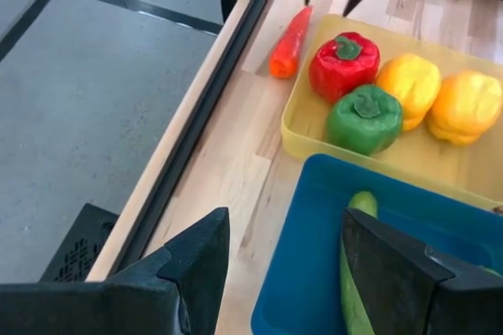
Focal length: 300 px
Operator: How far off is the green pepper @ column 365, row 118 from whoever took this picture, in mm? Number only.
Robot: 326
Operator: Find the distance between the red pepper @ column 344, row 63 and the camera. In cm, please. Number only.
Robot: 35.5
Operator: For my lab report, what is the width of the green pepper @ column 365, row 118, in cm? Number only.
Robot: 7.7
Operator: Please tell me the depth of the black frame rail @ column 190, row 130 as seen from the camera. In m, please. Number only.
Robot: 0.376
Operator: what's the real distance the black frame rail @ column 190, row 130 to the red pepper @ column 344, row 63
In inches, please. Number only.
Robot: 7.9
